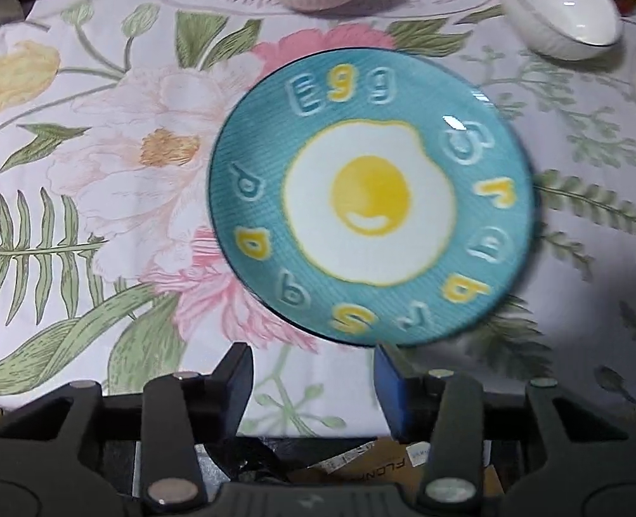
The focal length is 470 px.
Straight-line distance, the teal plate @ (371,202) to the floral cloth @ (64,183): 9.1 inches.
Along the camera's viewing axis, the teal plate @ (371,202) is 12.3 inches out.
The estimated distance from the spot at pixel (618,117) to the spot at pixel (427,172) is 8.3 inches.
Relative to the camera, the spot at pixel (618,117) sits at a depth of 13.9 inches.
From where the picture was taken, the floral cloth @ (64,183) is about 12.7 inches away.
